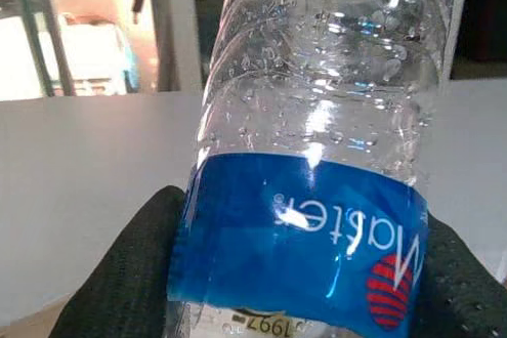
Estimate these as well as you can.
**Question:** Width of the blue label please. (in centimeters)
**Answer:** 2.4

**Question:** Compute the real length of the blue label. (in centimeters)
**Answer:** 4.2

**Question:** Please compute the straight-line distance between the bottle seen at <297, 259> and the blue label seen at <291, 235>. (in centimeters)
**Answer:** 0.4

